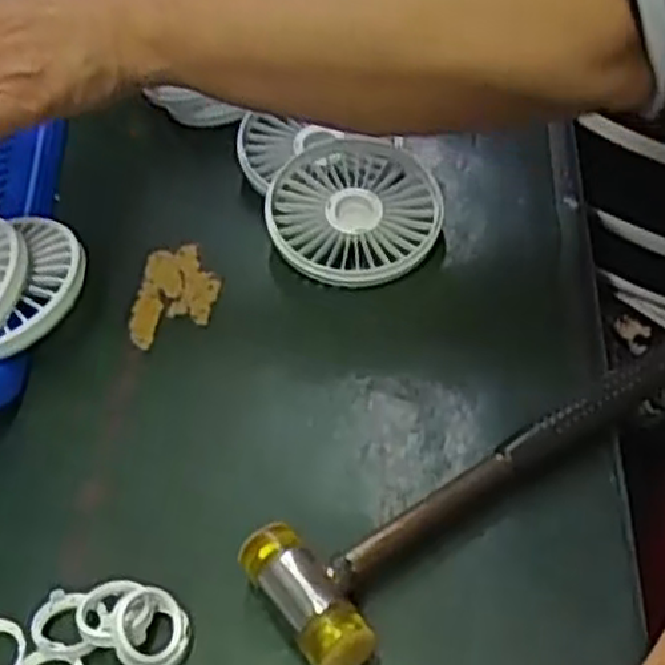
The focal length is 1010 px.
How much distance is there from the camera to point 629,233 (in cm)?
66.3

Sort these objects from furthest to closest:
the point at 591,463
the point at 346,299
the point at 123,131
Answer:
the point at 123,131 → the point at 346,299 → the point at 591,463

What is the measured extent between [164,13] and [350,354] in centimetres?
17.0

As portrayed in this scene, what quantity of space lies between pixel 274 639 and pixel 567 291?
220mm

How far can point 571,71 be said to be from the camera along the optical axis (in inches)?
16.83

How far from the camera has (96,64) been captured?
44.5cm

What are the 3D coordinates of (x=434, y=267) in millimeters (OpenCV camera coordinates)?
(51, -32, 503)

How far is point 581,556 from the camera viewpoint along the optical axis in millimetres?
393

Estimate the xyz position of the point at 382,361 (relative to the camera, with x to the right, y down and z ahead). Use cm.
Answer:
(2.4, 1.3, 47.4)

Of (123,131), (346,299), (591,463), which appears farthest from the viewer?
(123,131)

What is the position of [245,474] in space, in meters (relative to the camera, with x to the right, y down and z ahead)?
(-0.037, 0.060, 0.431)

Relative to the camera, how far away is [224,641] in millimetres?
378

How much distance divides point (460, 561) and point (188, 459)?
0.126 metres

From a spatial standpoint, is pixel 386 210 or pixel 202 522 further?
pixel 386 210

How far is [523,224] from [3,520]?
28.3cm

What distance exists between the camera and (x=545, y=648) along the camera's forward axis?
0.370 meters

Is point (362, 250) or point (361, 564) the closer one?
point (361, 564)

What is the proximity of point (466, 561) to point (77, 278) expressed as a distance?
0.218 meters

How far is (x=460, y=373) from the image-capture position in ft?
1.552

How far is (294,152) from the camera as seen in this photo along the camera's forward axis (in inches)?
21.12

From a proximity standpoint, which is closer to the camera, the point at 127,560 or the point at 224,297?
the point at 127,560

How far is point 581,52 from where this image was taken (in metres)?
0.418

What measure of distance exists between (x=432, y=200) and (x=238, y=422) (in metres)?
0.158
